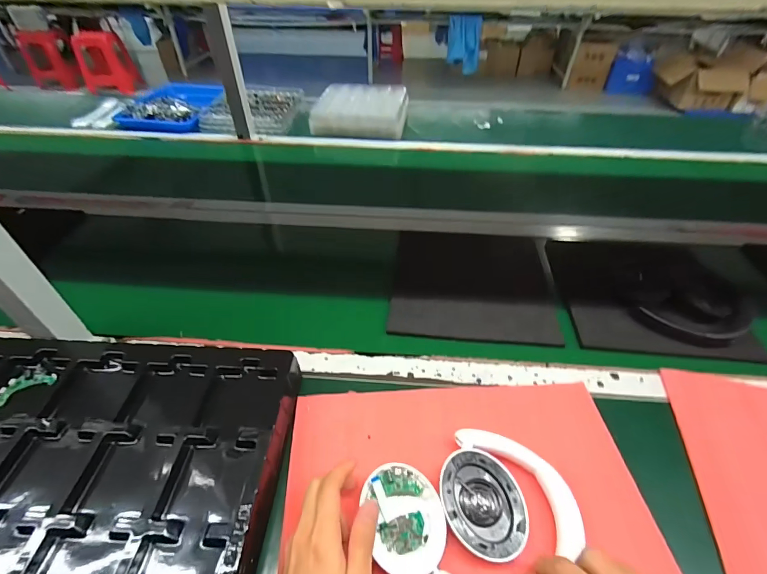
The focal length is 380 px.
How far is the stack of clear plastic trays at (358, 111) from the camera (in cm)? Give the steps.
Endpoints: (309, 110), (407, 114)
Real span ≈ 29.9 cm
Span in pixels = √((407 - 309)² + (114 - 110)²) = 98 px
Depth = focal length × real span / span in pixels = 380 × 29.9 / 98 = 115.9 cm
